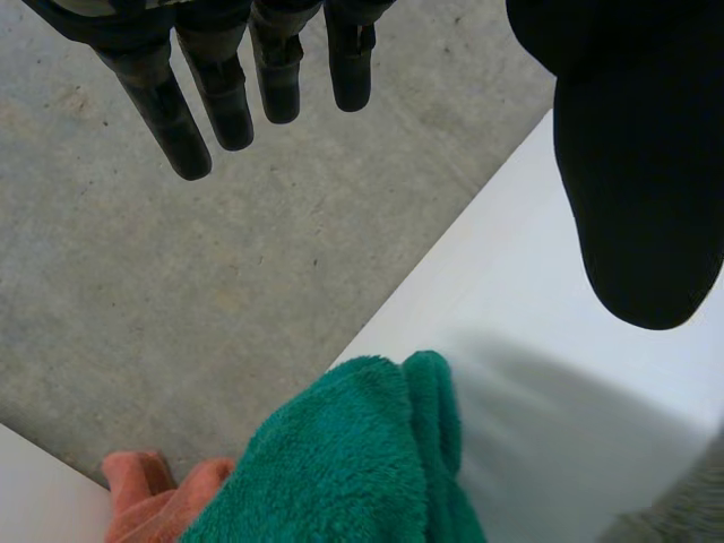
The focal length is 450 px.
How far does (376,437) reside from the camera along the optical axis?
0.170m

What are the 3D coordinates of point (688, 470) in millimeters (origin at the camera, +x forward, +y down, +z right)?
(155, 69, 115)

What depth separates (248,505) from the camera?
14.7cm

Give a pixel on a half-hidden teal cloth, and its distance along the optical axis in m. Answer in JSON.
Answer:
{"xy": [341, 464], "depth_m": 0.151}

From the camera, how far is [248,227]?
0.524 m

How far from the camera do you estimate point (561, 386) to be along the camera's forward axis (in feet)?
0.747

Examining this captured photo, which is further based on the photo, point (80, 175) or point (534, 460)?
point (80, 175)

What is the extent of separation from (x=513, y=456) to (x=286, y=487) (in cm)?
12.7

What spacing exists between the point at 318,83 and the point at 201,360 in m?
0.357

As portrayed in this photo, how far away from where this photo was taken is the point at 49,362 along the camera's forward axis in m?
0.493

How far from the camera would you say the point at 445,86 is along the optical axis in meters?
0.557

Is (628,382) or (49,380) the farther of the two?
(49,380)

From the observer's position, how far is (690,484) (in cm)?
15.2

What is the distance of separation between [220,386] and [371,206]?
0.287m

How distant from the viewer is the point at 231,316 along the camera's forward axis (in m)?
0.530

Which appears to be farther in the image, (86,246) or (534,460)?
(86,246)

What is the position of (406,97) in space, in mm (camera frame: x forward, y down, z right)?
(548, -220, 54)

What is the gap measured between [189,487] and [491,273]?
1.082 feet
